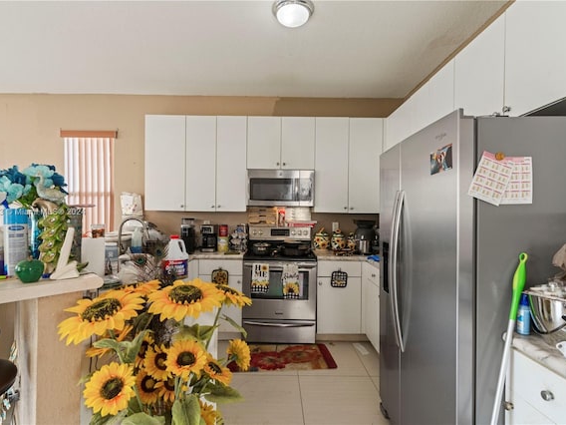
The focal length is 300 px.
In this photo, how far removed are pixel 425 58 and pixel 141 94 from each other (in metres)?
3.01

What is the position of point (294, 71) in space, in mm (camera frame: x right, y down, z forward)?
(107, -1332, 2797)

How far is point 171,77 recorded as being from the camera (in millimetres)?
2963

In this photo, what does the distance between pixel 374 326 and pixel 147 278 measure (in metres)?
2.38

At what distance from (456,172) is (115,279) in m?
1.46

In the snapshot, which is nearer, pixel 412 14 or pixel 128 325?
pixel 128 325

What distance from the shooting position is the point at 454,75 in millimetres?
1876

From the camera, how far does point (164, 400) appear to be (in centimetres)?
61

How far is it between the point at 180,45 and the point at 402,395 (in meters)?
2.84

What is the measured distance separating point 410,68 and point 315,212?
171 cm

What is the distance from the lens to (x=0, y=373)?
94cm

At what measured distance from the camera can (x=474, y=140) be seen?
1.11 m

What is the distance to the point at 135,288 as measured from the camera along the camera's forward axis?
69 centimetres

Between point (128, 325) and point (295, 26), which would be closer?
point (128, 325)

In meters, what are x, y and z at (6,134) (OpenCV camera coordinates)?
(-3.26, -0.92, 3.42)

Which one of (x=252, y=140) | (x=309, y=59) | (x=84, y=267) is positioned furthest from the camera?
(x=252, y=140)

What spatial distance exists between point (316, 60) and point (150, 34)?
1332 millimetres

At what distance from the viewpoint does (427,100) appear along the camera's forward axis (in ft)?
7.28

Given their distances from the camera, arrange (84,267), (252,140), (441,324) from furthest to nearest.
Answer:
(252,140)
(441,324)
(84,267)

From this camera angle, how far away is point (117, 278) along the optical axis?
1278 millimetres

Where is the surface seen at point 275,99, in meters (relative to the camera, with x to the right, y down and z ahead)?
(-0.09, -1.33, 3.48)

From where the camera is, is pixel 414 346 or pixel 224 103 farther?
pixel 224 103

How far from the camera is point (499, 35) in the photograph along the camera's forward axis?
59.7 inches
